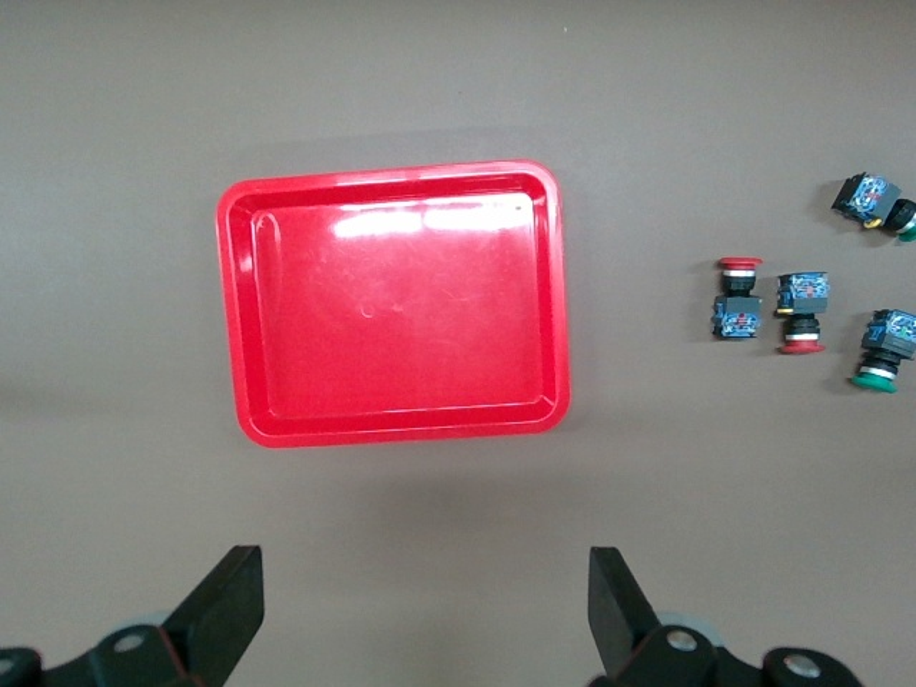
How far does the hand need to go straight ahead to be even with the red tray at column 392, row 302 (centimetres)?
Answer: Around 41.0cm to go.
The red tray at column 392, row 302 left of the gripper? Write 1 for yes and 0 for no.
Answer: 1
